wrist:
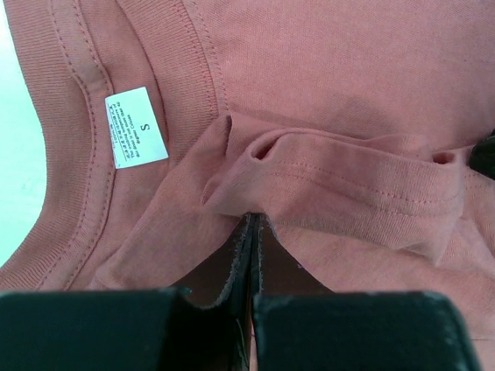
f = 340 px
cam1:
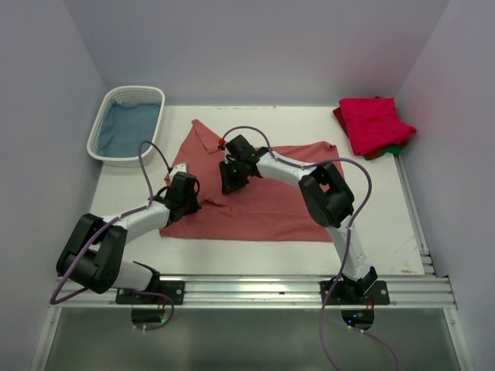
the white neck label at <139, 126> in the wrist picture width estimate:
1.8 centimetres
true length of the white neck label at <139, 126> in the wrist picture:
2.8 centimetres
